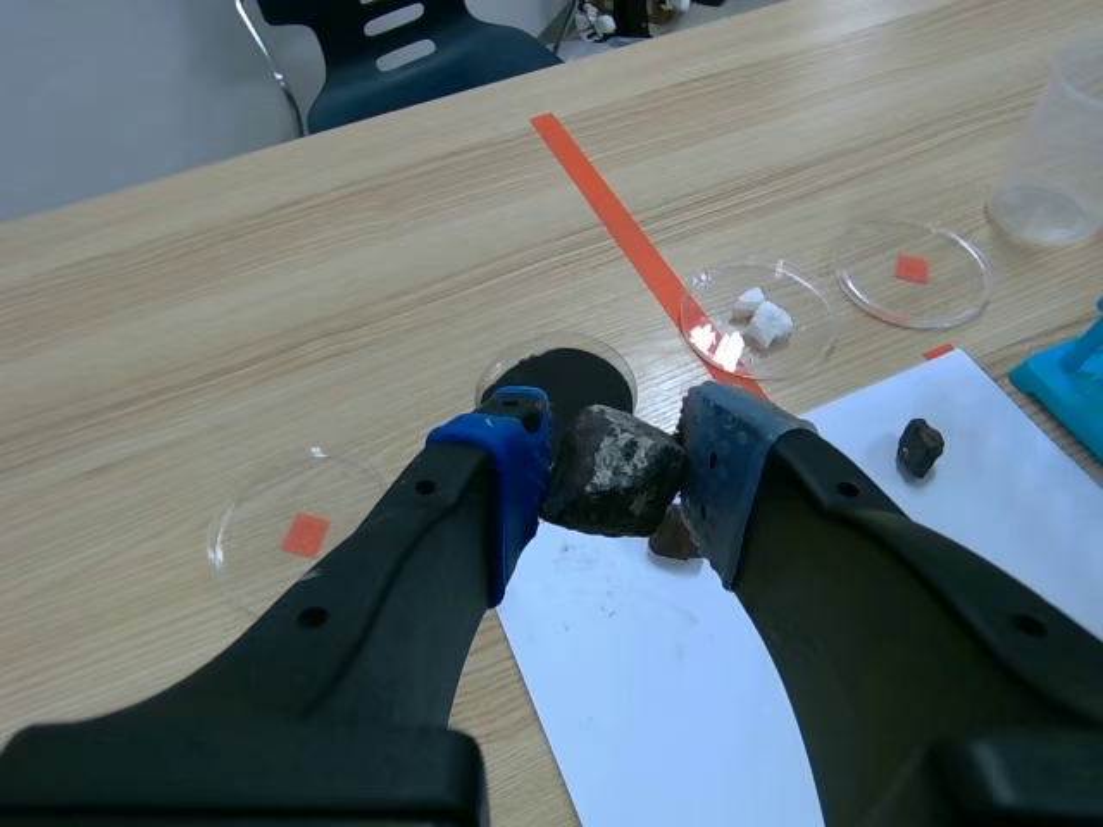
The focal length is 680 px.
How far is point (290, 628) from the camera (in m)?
0.075
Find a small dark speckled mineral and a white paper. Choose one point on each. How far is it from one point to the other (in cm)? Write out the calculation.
Small dark speckled mineral: pixel (921, 447), depth ≈ 32.6 cm
White paper: pixel (652, 681), depth ≈ 28.8 cm
Gap across the image ≈ 16.8 cm
Depth gap = 32.6 - 28.8 = 3.8 cm
Total distance = sqrt(gap across the image^2 + depth gap^2) = sqrt(16.8^2 + 3.8^2) = 17.2 cm
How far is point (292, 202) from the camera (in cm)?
48.1
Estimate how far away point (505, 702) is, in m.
0.286
